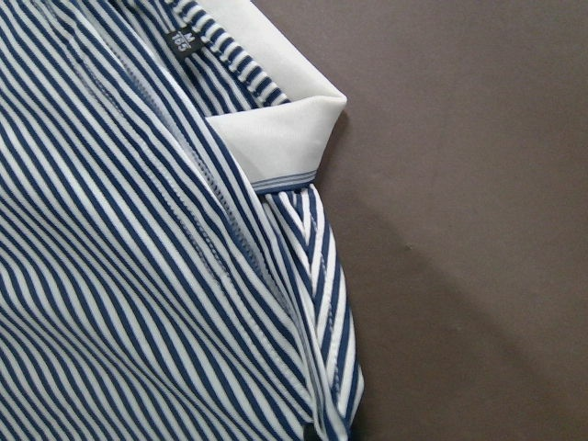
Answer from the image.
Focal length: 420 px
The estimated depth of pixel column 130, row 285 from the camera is 19 cm.
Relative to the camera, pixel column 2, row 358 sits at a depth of 21 cm.
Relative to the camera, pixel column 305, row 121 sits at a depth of 19 cm.
